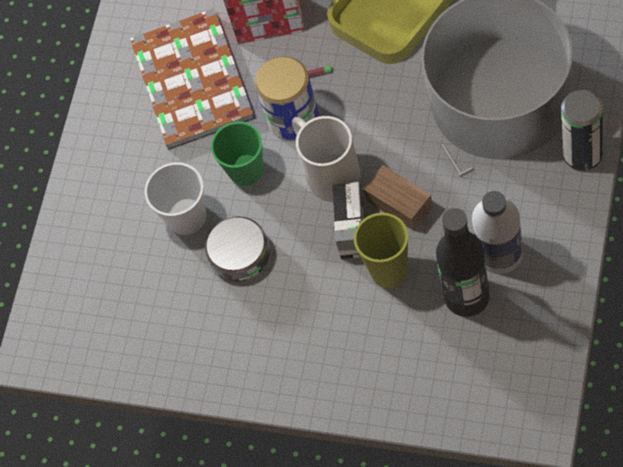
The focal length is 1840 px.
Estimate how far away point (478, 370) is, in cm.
238.3
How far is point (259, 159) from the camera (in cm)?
250.2
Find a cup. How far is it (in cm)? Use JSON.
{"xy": [239, 152], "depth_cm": 255.8}
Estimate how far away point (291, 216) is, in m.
2.518
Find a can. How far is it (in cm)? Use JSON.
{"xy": [582, 130], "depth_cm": 238.0}
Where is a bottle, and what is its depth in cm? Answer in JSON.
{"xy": [498, 232], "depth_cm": 233.6}
